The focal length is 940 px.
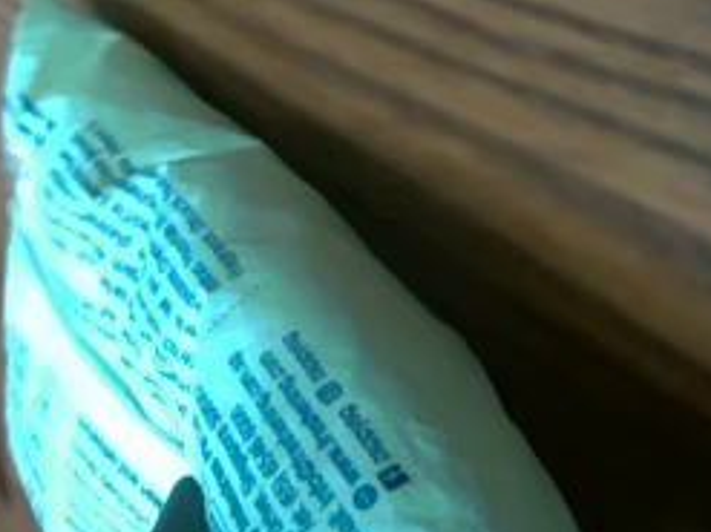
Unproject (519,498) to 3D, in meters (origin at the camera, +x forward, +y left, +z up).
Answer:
(0.078, -0.013, -0.019)

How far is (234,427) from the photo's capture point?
0.272 ft

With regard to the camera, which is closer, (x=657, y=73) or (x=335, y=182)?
(x=657, y=73)

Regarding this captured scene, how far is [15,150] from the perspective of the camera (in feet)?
0.41

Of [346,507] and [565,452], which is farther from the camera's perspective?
[565,452]

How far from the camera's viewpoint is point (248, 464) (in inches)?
3.14

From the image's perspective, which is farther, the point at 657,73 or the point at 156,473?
the point at 156,473

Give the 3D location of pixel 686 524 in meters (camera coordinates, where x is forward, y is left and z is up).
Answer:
(0.095, -0.032, -0.025)

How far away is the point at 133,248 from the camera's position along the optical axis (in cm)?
10.4

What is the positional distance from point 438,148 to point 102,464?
55 mm

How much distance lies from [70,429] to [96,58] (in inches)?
1.95

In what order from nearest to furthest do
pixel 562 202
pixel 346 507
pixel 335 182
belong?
1. pixel 346 507
2. pixel 562 202
3. pixel 335 182

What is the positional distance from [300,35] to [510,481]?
60 millimetres

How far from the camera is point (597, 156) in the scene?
0.294 feet

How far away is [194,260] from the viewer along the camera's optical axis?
9.7cm

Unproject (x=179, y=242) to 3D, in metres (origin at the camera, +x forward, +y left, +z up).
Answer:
(0.099, 0.019, 0.003)

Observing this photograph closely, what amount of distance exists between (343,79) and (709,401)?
0.174 feet

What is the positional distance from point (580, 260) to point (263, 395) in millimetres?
35

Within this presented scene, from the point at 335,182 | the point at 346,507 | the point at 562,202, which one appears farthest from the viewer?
the point at 335,182

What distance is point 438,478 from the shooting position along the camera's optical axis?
75mm

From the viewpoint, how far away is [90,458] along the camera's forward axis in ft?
0.38

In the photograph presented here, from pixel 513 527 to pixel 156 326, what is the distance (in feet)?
0.14

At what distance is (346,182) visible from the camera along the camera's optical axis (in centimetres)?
11.4
